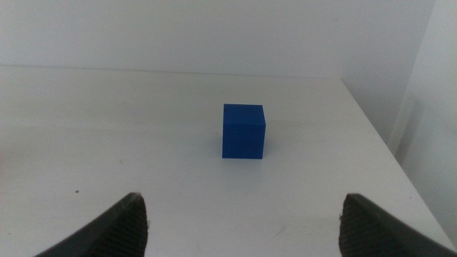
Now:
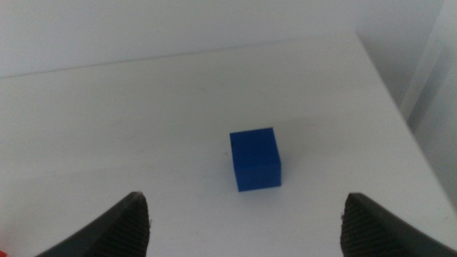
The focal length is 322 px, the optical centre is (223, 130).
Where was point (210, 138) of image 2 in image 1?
[203, 123]
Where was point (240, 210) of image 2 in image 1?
[222, 170]
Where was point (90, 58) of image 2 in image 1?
[110, 60]
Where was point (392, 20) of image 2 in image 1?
[372, 73]
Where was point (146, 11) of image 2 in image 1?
[169, 27]
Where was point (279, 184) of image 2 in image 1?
[260, 157]
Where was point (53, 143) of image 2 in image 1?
[59, 108]
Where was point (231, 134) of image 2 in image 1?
[225, 105]
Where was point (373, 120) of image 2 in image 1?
[351, 129]
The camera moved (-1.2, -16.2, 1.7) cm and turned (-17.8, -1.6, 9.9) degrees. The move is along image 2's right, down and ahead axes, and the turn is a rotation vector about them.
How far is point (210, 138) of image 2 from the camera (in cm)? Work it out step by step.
Match in image 1: (203, 123)
Lens distortion: small
With the camera's turn undone = (203, 123) rotated by (17.8, 1.6, -9.9) degrees = (201, 23)
Disparity in y = 23 - 138 = -115 px
Pixels from centre = 23 - 130 = -107 px
Depth = (focal length × move down - pixels from centre × move ahead) / disparity = (322 × (-16.2) - (-107) × 1.7) / (-115) = (-5216.4 - (-181.9)) / (-115) = -5034.5 / (-115) = 43.8 cm
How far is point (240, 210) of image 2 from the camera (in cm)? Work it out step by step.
Match in image 1: (222, 170)
Lens distortion: small
With the camera's turn undone = (222, 170) rotated by (17.8, 1.6, -9.9) degrees = (229, 68)
Disparity in y = 68 - 210 = -142 px
Pixels from centre = 68 - 130 = -62 px
Depth = (focal length × move down - pixels from centre × move ahead) / disparity = (322 × (-16.2) - (-62) × 1.7) / (-142) = (-5216.4 - (-105.4)) / (-142) = -5111 / (-142) = 36.0 cm
